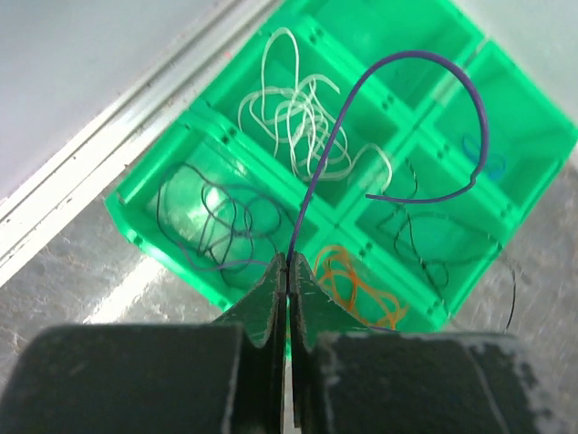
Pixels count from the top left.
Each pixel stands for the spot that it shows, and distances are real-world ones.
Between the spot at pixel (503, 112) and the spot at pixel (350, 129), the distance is 0.18 m.
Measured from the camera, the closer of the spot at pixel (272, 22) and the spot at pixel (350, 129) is the spot at pixel (272, 22).
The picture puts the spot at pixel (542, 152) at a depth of 0.41 m.
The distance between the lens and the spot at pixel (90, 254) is 0.37 m.
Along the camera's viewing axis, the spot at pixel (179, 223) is 0.38 m out.
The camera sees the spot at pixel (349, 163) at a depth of 0.40 m.
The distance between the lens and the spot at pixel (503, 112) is 0.40 m.
